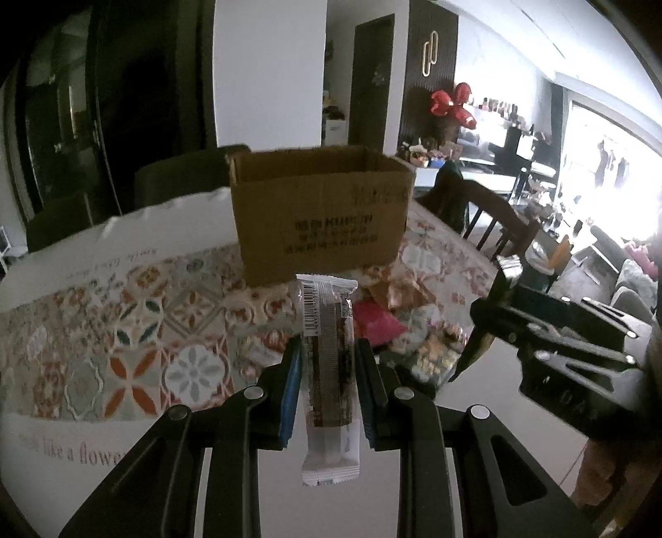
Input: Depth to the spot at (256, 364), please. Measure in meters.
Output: 0.255 meters
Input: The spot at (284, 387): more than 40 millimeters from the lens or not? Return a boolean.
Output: true
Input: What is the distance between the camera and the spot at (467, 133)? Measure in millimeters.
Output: 2312 millimeters
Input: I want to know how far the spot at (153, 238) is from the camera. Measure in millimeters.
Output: 441 millimeters
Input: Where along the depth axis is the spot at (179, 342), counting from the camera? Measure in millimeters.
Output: 268 millimeters
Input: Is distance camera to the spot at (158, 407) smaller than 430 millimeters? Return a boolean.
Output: true
